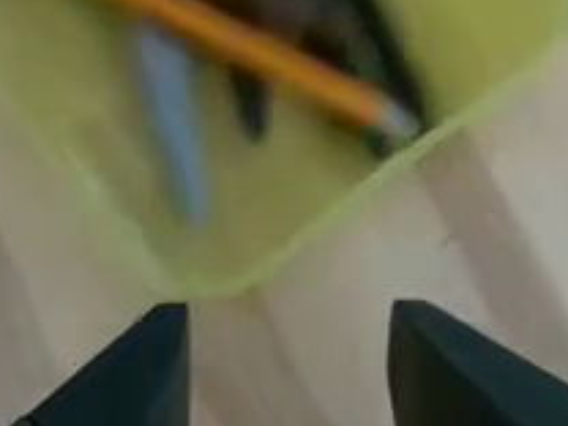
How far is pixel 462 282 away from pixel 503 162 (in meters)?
0.038

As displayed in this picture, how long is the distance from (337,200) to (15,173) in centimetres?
8.9

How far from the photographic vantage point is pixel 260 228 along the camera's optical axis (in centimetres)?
24.4

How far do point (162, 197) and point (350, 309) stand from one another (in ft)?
0.195

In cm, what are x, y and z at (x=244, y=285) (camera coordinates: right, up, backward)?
(-1.1, -1.9, -23.9)

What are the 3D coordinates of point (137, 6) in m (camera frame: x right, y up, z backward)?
(-0.041, 0.057, -0.245)

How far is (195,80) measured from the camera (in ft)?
0.828

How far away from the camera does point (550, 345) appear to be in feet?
0.806

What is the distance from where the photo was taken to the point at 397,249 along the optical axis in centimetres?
24.8

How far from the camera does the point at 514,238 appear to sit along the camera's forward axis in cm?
25.3

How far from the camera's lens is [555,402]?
0.079 meters

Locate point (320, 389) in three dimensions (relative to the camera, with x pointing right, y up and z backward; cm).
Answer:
(0.9, -4.6, -23.5)

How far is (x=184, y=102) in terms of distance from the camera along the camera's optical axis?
0.246 meters

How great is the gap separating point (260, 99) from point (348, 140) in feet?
0.090

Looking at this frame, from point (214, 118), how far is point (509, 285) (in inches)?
3.69

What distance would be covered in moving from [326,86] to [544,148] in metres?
0.070

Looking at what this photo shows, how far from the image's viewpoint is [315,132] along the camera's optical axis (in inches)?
9.96

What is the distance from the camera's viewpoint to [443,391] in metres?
0.087
